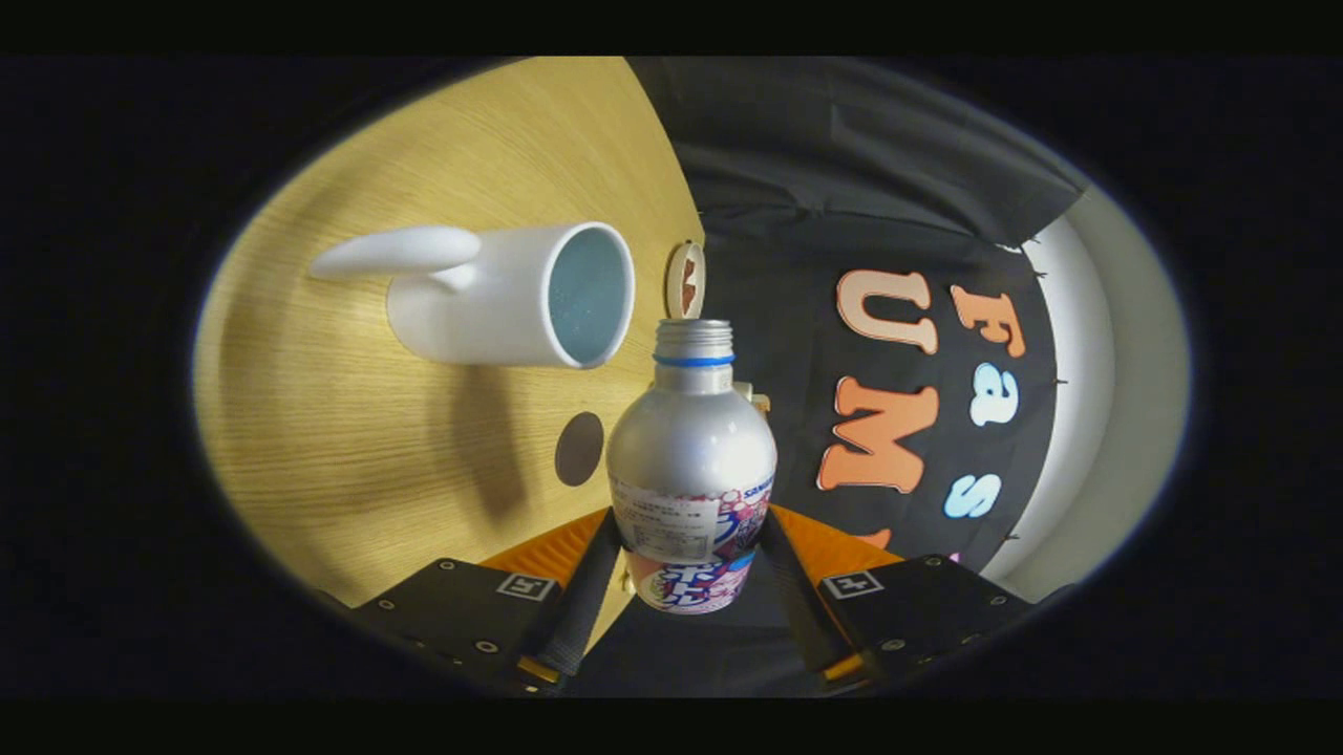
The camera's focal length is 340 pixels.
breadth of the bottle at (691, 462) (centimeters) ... 6.2
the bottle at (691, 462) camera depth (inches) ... 4.2
